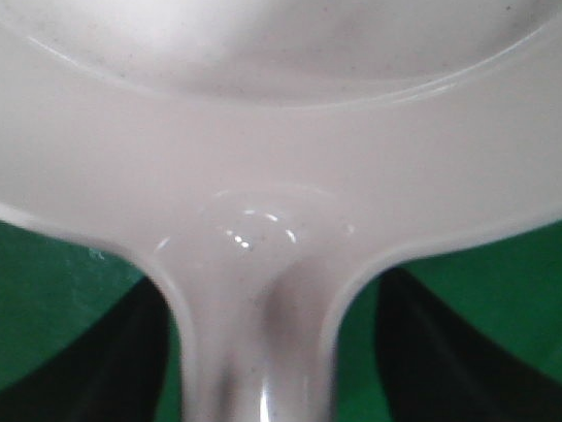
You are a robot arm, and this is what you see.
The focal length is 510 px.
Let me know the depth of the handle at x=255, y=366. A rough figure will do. 10 centimeters
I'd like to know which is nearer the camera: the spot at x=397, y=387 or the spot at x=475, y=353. The spot at x=475, y=353
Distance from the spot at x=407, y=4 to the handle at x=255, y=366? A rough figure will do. 9 centimeters
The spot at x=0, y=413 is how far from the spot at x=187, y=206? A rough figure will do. 5 centimeters
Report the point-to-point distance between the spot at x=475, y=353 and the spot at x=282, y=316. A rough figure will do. 3 centimeters
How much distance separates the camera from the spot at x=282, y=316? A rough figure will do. 10 centimeters
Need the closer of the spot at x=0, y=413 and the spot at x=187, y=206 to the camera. The spot at x=0, y=413
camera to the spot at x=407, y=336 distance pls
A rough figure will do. 11 centimeters
